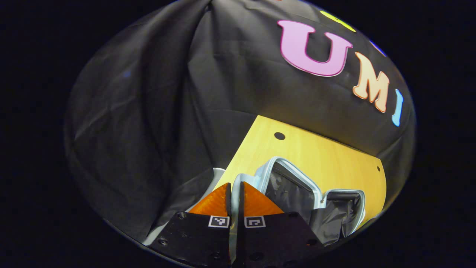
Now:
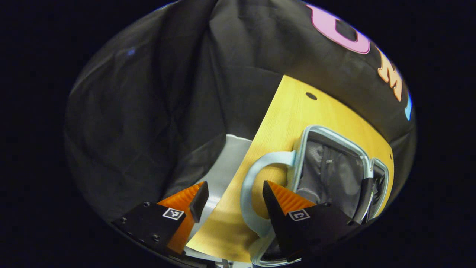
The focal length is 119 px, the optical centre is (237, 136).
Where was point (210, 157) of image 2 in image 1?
[200, 188]
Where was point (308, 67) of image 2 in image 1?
[278, 105]
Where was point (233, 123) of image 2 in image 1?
[219, 158]
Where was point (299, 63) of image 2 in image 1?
[269, 102]
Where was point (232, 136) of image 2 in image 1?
[220, 169]
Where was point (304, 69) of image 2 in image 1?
[274, 107]
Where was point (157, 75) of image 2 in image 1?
[148, 124]
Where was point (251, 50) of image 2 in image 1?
[226, 94]
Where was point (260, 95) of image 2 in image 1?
[239, 134]
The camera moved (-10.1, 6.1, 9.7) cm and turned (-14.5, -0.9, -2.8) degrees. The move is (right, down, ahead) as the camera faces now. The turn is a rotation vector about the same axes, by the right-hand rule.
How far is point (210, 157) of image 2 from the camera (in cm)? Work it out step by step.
Match in image 1: (200, 188)
Lens distortion: too large to triangulate
Depth by eye ≈ 81.5 cm
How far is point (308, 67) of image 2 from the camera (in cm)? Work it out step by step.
Match in image 1: (278, 105)
Lens distortion: too large to triangulate
Depth by eye ≈ 38.4 cm
